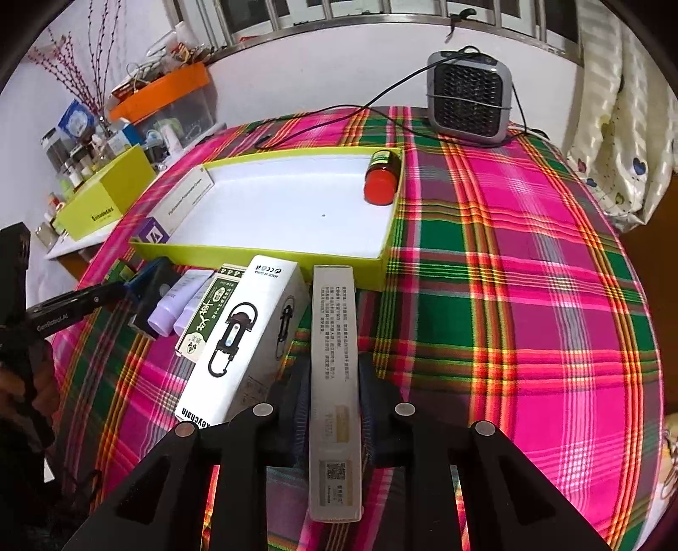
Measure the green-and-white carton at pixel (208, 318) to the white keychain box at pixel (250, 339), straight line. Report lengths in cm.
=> About 4.5 centimeters
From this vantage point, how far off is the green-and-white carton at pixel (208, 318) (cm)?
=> About 14.8 centimeters
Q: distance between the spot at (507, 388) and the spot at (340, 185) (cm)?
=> About 23.2 centimeters
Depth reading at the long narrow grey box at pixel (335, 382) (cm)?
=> About 10.9 centimeters
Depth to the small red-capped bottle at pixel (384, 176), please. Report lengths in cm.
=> About 20.4 centimeters
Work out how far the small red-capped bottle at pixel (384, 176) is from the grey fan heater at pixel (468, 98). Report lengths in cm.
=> About 20.7 centimeters
